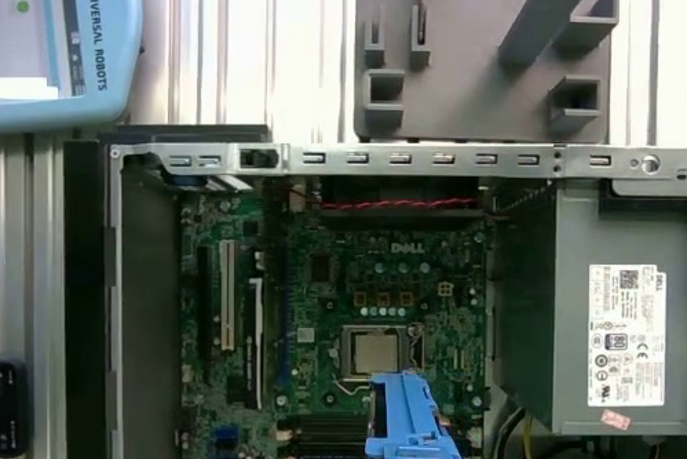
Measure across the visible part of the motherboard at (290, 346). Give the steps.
True size ≈ 24.2 cm
Opposite edges: (182, 344), (485, 352)
Size in pixels = √((485 - 182)² + (352 - 344)²) = 303 px
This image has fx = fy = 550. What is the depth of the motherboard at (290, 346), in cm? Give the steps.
Depth = focal length × true size / size in pixels = 550 × 24.2 / 303 = 43.9 cm
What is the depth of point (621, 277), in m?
0.295
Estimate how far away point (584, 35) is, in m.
0.419
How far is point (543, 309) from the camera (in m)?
0.315
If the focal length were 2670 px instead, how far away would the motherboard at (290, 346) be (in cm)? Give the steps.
Depth = focal length × true size / size in pixels = 2670 × 24.2 / 303 = 213.2 cm
